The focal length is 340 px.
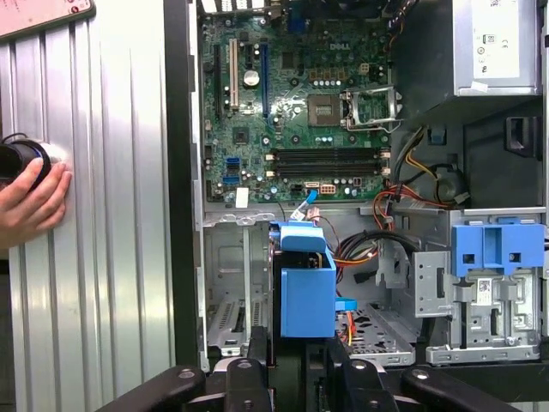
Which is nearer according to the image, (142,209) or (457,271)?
(457,271)

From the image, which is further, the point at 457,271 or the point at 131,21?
the point at 131,21

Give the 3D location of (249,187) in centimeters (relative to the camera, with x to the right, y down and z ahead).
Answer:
(-3.3, -3.0, 44.5)

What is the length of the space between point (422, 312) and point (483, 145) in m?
0.240

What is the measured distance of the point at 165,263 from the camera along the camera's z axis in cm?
46.4

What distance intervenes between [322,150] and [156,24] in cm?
28.2

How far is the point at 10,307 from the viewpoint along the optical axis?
473 millimetres

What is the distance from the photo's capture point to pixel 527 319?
1.028 feet

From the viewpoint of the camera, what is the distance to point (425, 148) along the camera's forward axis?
1.508 ft

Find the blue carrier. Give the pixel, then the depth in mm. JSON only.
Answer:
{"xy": [308, 287], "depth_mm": 120}

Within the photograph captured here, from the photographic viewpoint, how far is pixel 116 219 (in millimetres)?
461

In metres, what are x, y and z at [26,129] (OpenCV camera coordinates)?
(-0.335, -0.110, 0.452)

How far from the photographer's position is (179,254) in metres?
0.290

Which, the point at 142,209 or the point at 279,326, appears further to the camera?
the point at 142,209

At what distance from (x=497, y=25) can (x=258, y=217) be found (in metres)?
0.281

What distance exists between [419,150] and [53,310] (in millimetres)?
547

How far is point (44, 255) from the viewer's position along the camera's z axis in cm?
45.7

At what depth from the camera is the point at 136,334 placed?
0.465m
